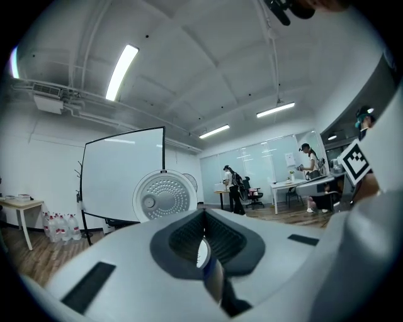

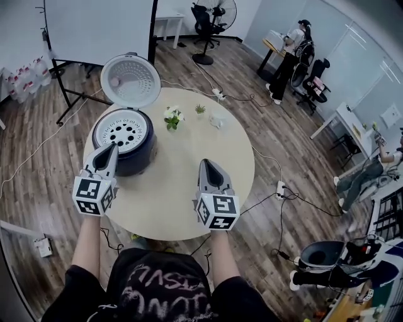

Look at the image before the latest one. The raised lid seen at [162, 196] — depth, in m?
0.36 m
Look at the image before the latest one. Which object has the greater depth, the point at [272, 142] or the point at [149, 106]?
the point at [272, 142]
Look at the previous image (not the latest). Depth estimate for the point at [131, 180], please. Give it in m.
0.73 m
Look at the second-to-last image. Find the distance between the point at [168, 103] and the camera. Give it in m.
2.80 m
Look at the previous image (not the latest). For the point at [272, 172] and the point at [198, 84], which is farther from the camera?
the point at [272, 172]
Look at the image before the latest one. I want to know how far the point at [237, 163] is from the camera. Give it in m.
3.86 m
